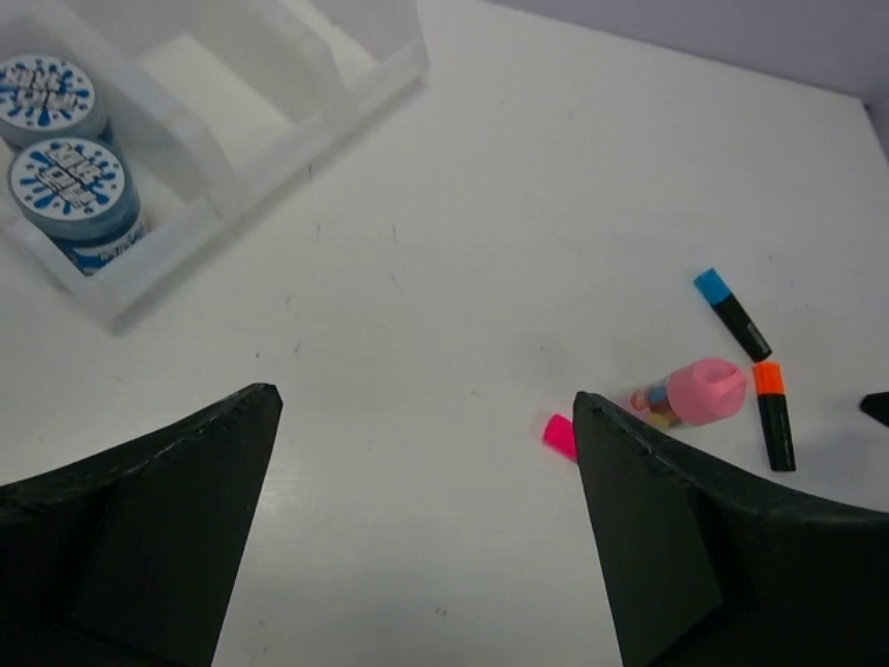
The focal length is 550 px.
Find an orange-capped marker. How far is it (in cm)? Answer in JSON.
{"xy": [767, 371], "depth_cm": 53.5}
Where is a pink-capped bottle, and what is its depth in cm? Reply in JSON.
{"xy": [704, 392], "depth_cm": 35.4}
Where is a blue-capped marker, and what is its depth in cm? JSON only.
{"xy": [711, 285], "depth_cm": 54.8}
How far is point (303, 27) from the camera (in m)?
0.410
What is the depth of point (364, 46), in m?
0.523
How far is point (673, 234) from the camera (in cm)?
57.5
